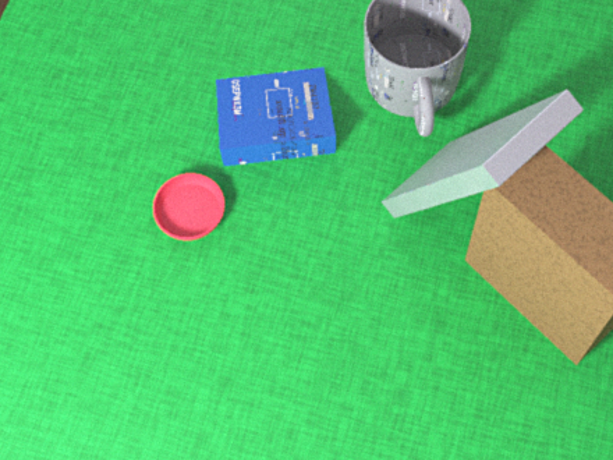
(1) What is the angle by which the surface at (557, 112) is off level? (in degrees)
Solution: 23
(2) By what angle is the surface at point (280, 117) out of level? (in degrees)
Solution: 20
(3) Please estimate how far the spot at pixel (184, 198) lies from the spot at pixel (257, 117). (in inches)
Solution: 3
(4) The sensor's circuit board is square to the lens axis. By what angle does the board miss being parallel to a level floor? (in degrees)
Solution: 23
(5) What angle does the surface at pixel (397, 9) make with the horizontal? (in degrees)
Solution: 89
